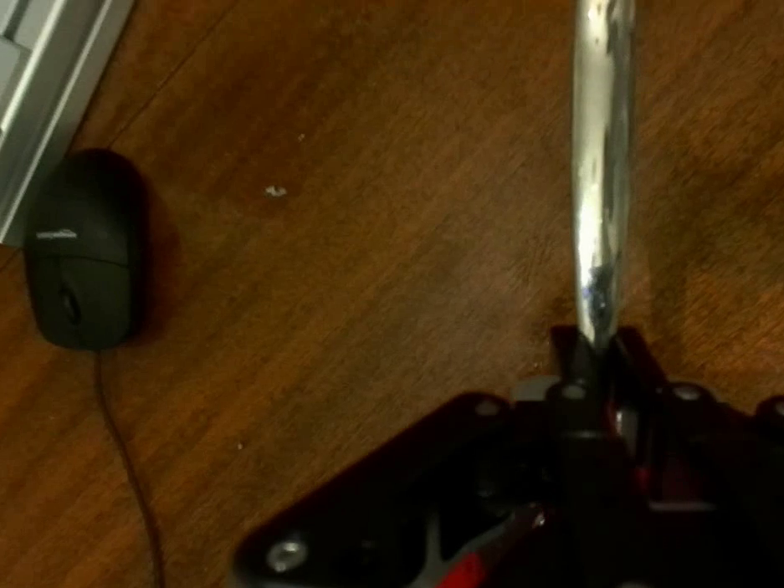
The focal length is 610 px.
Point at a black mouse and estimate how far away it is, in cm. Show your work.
Location: (85, 250)
Endpoints: (76, 349), (92, 150)
Span in the image = √((92 − 76)² + (349 − 150)²) = 200 px
Real span ≈ 10.4 cm
Distance from the camera = focal length × real span ÷ span in the image = 610 × 10.4 ÷ 200 = 31.7 cm
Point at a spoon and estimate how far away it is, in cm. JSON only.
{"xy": [602, 150], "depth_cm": 13.8}
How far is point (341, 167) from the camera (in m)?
0.317
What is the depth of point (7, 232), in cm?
32.6
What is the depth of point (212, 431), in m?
0.323
